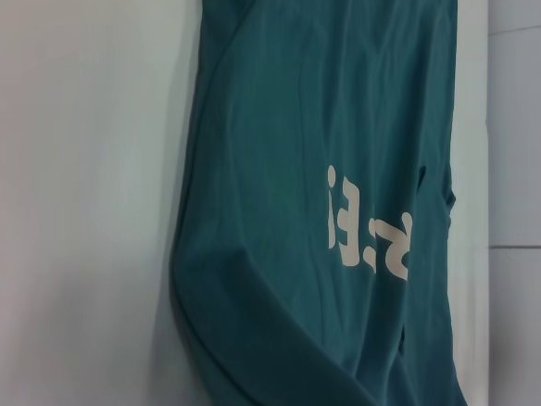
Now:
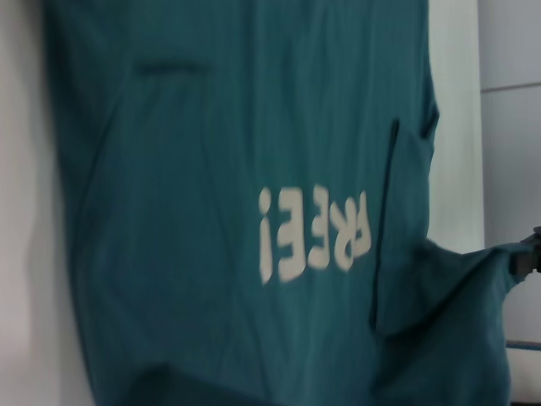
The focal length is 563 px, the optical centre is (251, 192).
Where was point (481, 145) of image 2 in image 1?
[488, 298]
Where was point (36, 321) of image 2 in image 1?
[154, 351]
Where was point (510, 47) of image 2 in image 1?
[518, 209]
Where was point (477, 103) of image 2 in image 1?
[486, 256]
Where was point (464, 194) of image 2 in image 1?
[475, 343]
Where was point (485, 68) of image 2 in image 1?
[494, 225]
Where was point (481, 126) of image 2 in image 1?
[488, 280]
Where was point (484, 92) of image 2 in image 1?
[491, 247]
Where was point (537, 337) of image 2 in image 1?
out of view
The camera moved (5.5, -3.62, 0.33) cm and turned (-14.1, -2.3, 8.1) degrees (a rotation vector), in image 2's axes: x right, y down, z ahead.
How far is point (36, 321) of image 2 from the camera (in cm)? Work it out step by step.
In image 1: (154, 351)
Lens distortion: small
Corrected for the turn = (154, 351) rotated by (14.1, 2.3, -8.1) degrees = (193, 218)
Disparity in x = 193 − 36 = 157 px
Pixels from centre = 193 − 251 = -58 px
Depth = (focal length × move right − pixels from centre × move ahead) / disparity = (563 × 5.5 − (-58) × 0.33) / 157 = (3096.5 − (-19.14)) / 157 = 3115.64 / 157 = 19.8 cm
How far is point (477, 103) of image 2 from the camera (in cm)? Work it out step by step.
In image 1: (486, 256)
Lens distortion: small
Corrected for the turn = (486, 256) rotated by (14.1, 2.3, -8.1) degrees = (512, 81)
Disparity in x = 512 − 477 = 35 px
Pixels from centre = 512 − 251 = 261 px
Depth = (focal length × move right − pixels from centre × move ahead) / disparity = (563 × 5.5 − 261 × 0.33) / 35 = (3096.5 − 86.13) / 35 = 3010.37 / 35 = 86.0 cm
